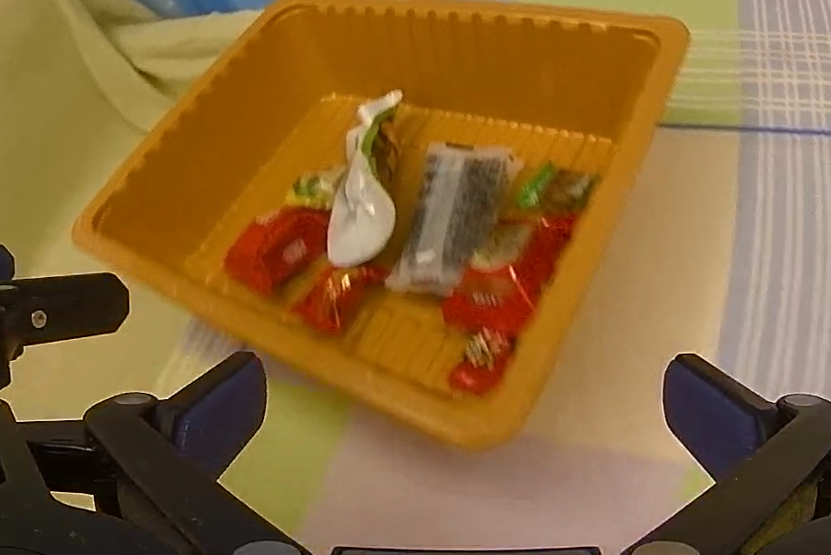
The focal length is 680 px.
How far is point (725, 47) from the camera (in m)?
0.37
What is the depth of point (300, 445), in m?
0.29
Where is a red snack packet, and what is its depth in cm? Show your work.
Position in the image: (277, 244)
Edges: (234, 277), (324, 210)
Size in pixels = √((324 − 234)² + (277 − 210)²) = 112 px
Real size ≈ 6.0 cm
Depth = focal length × real size / size in pixels = 680 × 6.0 / 112 = 36.4 cm
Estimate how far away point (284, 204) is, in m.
0.39
